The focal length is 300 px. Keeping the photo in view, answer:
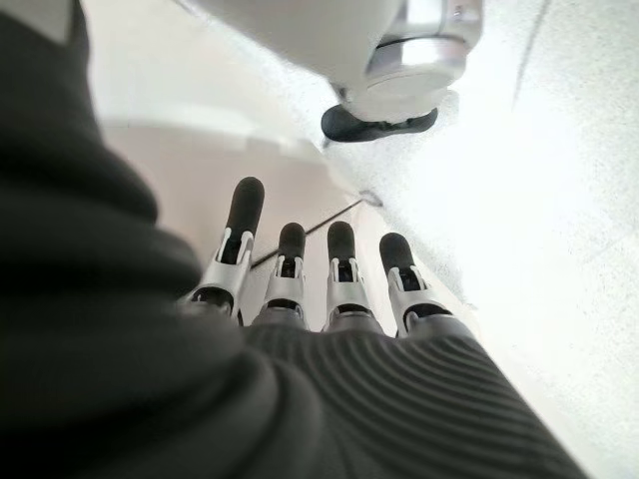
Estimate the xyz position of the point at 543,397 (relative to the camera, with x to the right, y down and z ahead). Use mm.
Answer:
(405, 252, 470)

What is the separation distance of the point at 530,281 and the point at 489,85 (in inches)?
12.14

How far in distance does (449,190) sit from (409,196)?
0.199ft

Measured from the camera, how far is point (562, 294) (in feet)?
1.484

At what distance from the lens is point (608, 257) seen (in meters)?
0.423

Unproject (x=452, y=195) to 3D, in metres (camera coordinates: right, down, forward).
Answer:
(0.259, -0.076, 0.479)

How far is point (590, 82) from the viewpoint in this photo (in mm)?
386

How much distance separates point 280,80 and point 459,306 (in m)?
0.516

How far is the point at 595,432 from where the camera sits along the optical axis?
0.450 metres

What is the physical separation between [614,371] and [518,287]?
0.191m

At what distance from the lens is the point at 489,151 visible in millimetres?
451

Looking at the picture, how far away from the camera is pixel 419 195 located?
495mm

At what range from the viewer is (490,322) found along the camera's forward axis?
48.8cm

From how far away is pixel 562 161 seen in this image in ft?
1.380

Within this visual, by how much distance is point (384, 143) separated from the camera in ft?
1.634

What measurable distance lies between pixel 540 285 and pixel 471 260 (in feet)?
0.344

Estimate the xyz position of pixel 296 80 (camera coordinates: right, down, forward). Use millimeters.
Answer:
(6, -300, 548)

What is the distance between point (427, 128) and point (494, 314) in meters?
0.325
